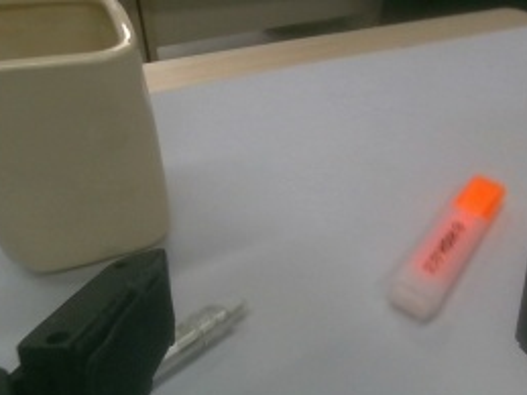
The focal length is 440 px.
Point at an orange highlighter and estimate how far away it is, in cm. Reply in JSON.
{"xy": [428, 275], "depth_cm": 21.7}
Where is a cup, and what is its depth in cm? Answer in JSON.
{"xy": [19, 76], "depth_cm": 15.0}
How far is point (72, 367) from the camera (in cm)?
6.1
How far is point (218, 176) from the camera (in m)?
0.28
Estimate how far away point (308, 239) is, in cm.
24.9
